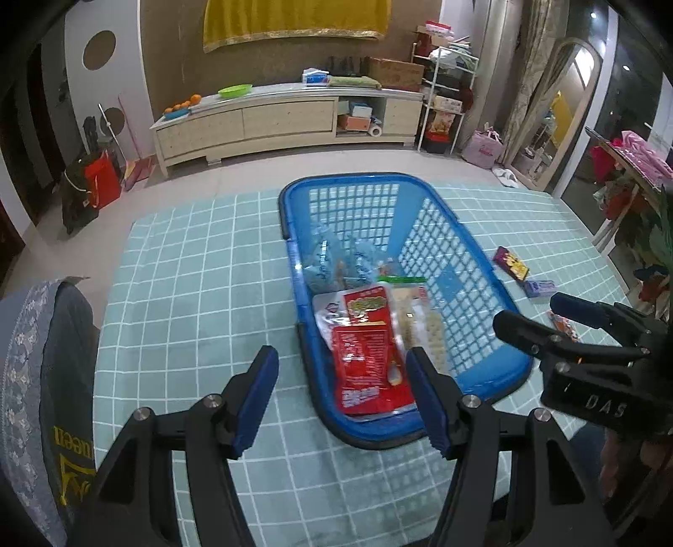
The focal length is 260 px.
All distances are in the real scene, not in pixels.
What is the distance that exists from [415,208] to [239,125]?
1.304 meters

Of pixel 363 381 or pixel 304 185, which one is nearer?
pixel 363 381

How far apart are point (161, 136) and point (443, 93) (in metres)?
1.673

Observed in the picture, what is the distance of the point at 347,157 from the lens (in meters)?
1.377

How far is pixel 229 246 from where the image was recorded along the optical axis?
14.20 inches

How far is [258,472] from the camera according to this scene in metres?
0.192

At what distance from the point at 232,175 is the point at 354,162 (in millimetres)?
673

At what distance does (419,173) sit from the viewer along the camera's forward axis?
1.349 meters

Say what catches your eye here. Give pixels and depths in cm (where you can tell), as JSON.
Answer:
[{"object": "clear cracker pack", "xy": [421, 319]}, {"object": "grey cover", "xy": [46, 379]}, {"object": "red snack packet", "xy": [366, 357], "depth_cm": 23.6}, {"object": "blue basket", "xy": [458, 235], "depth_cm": 23.2}, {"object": "long cabinet", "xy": [290, 122], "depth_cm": 122.5}]

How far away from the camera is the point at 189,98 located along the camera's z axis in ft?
3.676

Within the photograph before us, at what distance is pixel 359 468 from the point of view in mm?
203

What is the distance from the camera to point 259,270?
338mm

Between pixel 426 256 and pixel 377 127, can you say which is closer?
pixel 426 256

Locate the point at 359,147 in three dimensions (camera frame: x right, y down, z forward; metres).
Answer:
(0.112, -0.832, 1.461)

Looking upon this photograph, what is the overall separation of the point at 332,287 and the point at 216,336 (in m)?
0.149

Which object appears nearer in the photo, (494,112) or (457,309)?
(457,309)

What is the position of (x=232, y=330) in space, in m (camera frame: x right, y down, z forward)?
(-0.127, 0.057, 0.283)

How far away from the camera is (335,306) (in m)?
0.272
